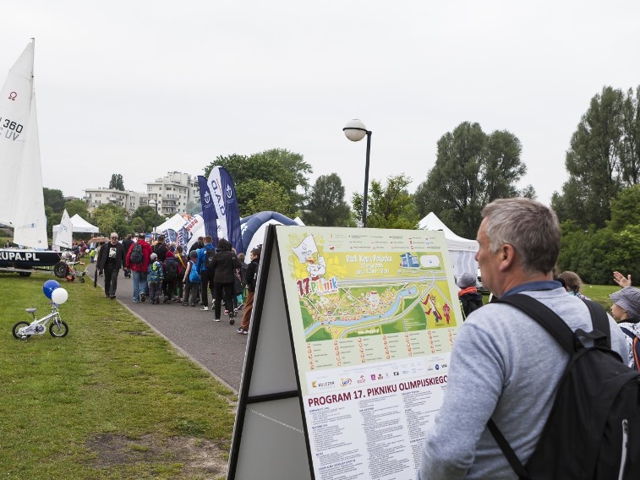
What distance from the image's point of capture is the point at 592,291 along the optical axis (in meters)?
33.1

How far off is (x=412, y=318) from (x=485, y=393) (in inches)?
73.6

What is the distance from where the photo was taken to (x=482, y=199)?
6059 centimetres

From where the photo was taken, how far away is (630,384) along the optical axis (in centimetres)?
173

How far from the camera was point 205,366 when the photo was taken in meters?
8.58

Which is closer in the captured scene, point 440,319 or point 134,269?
point 440,319

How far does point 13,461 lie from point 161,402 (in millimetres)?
2047

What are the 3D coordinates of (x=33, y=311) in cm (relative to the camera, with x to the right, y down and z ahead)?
(-474, 118, 930)

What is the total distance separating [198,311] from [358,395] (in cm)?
1324

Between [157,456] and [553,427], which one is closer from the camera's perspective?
[553,427]

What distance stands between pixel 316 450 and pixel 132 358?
6676mm

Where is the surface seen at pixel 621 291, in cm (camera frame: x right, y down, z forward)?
(286, 49, 548)

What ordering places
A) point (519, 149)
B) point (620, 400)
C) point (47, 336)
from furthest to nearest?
point (519, 149), point (47, 336), point (620, 400)

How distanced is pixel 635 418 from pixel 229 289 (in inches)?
475

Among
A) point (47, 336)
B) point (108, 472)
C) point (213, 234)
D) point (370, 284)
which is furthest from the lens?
point (213, 234)

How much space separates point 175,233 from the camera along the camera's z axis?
35.4 metres

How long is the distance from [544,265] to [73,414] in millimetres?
5451

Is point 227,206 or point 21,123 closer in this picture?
point 227,206

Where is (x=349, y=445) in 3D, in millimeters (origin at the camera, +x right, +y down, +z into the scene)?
(152, 1064, 2952)

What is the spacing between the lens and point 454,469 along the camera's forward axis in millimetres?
1793

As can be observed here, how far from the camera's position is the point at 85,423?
18.4 feet

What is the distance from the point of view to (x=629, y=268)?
42.0 metres

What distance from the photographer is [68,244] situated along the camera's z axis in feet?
119
